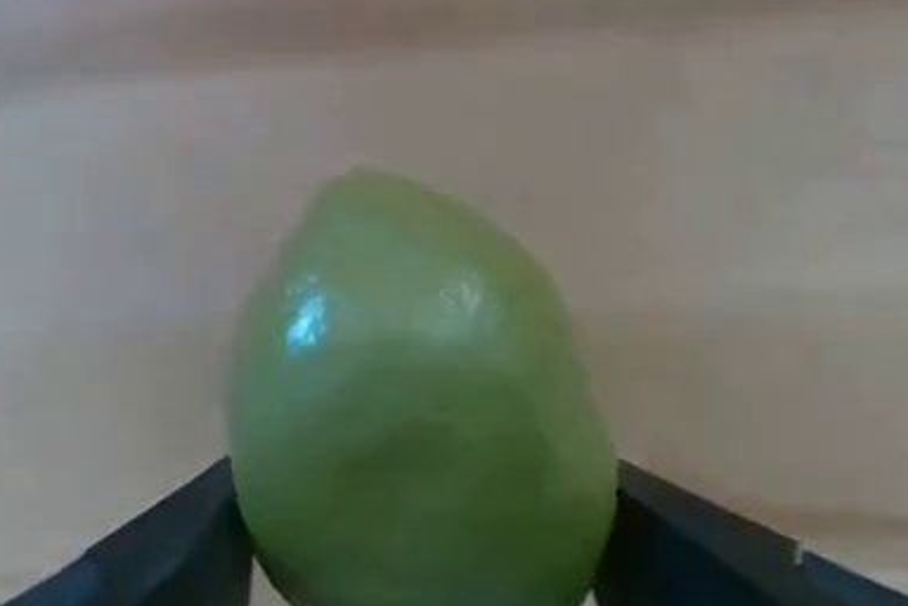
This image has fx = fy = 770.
Q: How far must the arm move sideways so the gripper is aligned with the dull green round lime-like fruit? Tell me briefly.
A: Looks like 4 mm left.
Q: In the eye-in-hand camera, how far vertically is the dull green round lime-like fruit from the gripper's approach line? Tell me briefly.
A: 16 mm up relative to the gripper axis.
